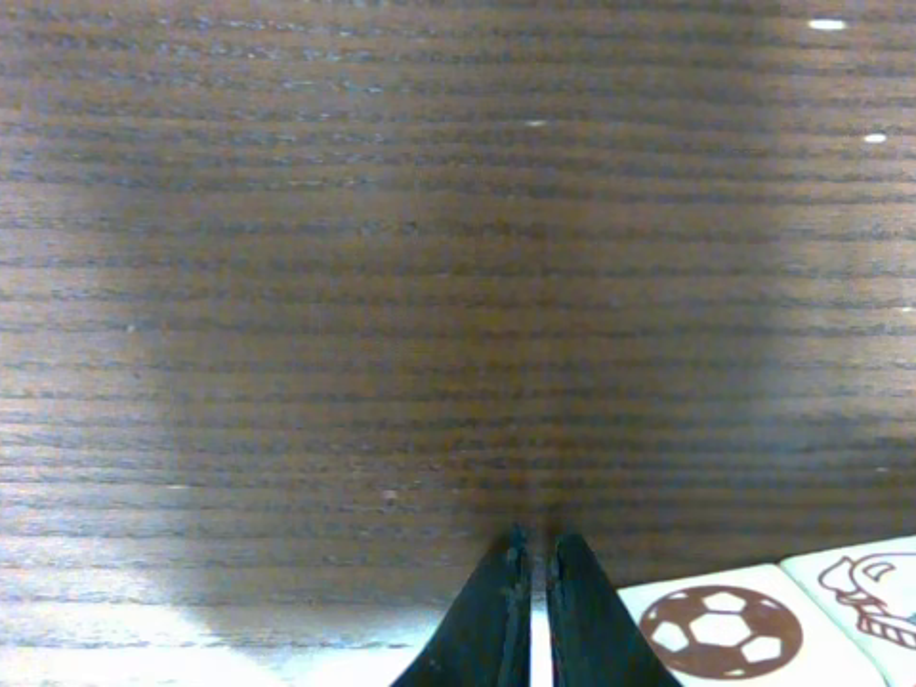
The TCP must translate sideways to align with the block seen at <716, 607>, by 2.8cm to the right.
